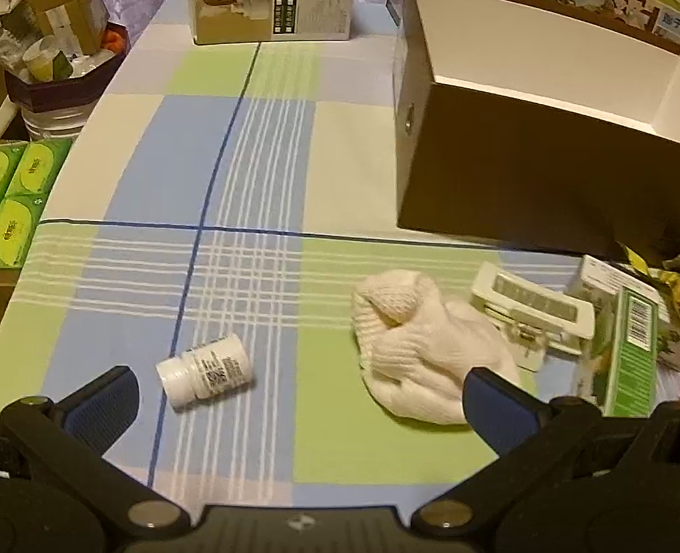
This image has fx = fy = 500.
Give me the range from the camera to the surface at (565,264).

approx. 35.9 centimeters

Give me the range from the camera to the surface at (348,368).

approx. 28.5 centimeters

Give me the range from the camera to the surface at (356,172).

approx. 39.6 centimeters

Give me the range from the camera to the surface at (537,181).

approx. 31.3 centimeters

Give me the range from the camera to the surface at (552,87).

approx. 50.1 centimeters

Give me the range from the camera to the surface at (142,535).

approx. 5.6 centimeters

